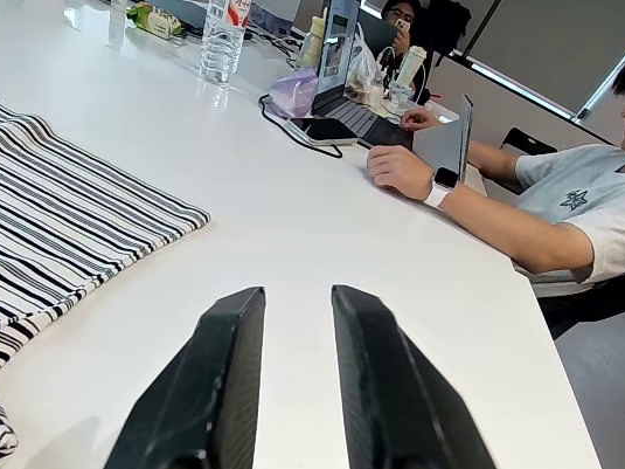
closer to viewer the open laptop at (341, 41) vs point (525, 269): point (525, 269)
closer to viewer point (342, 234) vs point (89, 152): point (89, 152)
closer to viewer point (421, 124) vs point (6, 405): point (6, 405)
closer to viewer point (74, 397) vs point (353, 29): point (74, 397)
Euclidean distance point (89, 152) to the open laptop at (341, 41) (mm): 675
